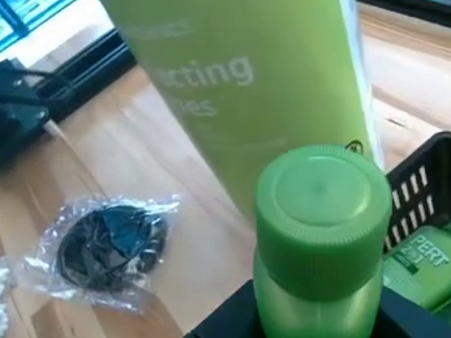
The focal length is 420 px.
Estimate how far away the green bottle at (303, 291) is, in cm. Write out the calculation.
Physical size ~ 2.3 cm
Edge pixels: (254, 290), (380, 294)
Apparent size = sqrt((380 - 254)**2 + (294 - 290)**2) = 126 px
Distance from the camera = focal length * physical size / apparent size = 420 * 2.3 / 126 = 7.7 cm
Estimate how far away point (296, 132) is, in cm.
19.9
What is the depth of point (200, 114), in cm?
19.4
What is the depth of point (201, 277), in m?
0.288
